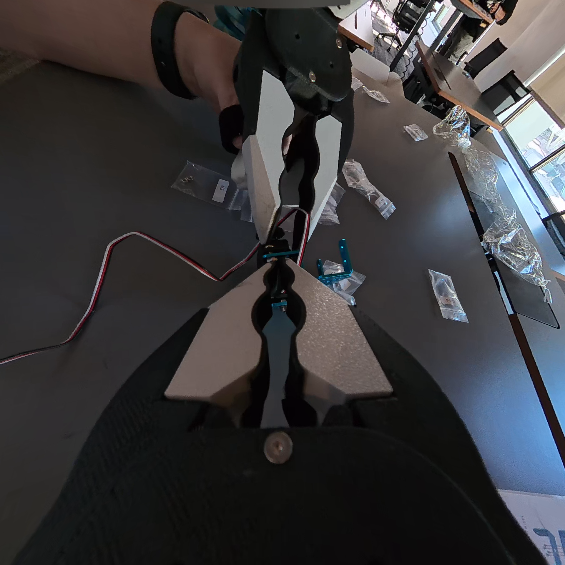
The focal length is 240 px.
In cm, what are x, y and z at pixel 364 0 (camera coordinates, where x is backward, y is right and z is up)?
(-15.4, 5.4, 18.4)

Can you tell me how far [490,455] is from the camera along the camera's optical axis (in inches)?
8.13

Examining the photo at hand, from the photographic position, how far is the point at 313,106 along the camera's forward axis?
17.4 centimetres

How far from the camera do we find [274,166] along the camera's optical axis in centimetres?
14.7

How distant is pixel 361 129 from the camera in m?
0.402

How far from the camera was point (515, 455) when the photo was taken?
216 mm

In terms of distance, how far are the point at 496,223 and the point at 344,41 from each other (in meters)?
0.402

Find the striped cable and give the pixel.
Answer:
(120,238)

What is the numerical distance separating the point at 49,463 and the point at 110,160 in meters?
0.213

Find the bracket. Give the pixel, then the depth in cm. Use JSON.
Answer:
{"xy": [346, 259], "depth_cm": 16.4}

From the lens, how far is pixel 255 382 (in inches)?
2.78

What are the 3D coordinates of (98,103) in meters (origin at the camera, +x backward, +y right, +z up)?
(-0.225, -0.175, 0.170)

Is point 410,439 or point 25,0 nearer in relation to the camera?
point 410,439

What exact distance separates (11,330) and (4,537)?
0.305 feet

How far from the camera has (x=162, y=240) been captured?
187 millimetres

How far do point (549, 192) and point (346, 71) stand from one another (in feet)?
15.060

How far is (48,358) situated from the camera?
5.19 inches

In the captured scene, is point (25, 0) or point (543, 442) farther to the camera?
point (543, 442)

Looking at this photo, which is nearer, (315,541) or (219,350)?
(315,541)

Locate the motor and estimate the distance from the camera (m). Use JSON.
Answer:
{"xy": [279, 244], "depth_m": 0.153}
